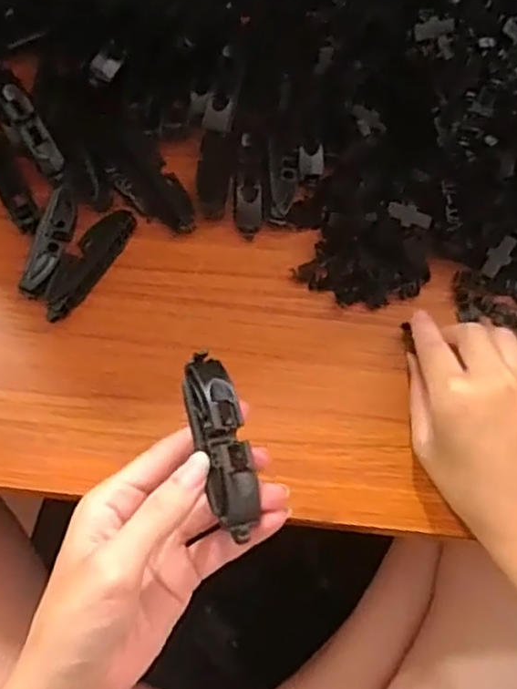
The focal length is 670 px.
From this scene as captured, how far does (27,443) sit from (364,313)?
21.0 centimetres

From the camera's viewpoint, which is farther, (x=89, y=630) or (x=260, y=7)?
(x=260, y=7)

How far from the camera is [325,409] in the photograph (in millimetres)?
383

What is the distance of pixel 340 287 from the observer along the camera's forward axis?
0.408 m

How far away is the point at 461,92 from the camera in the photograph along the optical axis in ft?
1.265

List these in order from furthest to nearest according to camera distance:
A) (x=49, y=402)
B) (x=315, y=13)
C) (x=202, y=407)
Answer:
1. (x=315, y=13)
2. (x=49, y=402)
3. (x=202, y=407)

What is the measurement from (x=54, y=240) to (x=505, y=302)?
0.277 meters

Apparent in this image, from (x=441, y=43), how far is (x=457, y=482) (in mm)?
253

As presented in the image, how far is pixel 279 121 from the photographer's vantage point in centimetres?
42.3

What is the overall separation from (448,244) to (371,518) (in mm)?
168

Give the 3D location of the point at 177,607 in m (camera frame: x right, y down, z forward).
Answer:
(-0.036, 0.116, 0.299)

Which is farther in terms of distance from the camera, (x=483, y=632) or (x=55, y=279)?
(x=483, y=632)

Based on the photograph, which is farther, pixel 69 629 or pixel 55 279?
pixel 55 279

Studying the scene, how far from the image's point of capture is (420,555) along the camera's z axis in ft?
1.649

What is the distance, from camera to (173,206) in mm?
420

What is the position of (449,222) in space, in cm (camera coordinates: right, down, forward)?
(11.2, -7.2, 39.5)

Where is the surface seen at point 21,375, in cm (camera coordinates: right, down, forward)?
(-13.9, 1.8, 39.2)

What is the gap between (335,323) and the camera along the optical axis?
405 millimetres

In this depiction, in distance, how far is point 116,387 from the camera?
39.4 cm

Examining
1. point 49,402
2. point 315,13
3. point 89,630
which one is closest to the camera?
point 89,630

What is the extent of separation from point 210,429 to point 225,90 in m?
0.229

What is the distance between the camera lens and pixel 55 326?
1.320ft

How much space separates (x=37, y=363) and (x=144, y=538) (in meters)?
0.169
